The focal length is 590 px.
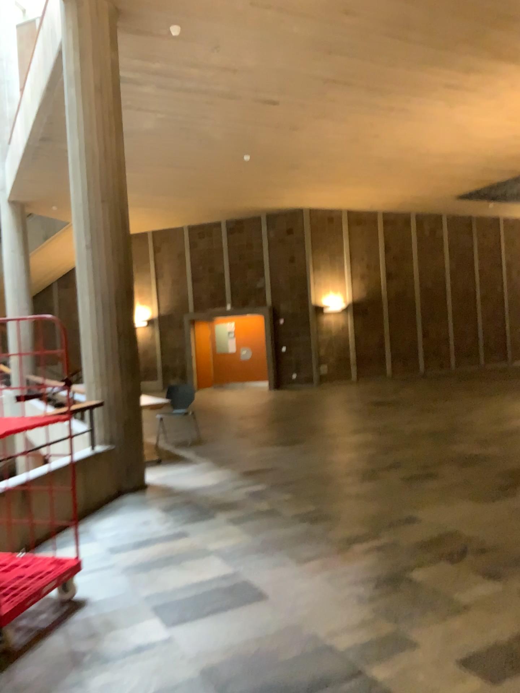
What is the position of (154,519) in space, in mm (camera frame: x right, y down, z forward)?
(-851, 1399, 4668)

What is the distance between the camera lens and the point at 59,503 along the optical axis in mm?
3486

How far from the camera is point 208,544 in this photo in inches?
162

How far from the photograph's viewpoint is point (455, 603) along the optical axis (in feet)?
9.94

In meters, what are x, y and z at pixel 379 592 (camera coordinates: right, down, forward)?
(0.65, 1.36, 3.20)

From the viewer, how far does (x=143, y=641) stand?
9.27 ft

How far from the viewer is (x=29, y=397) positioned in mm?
3500

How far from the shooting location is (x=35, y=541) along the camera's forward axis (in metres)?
4.03

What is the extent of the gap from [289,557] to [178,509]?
1.45 metres

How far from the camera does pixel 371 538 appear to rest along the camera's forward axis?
13.2ft

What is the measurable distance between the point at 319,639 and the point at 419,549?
4.17 ft

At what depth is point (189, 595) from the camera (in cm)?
330

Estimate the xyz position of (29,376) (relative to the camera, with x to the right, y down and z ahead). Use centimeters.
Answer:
(-140, 19, 354)

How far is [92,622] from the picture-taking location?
3.06 meters
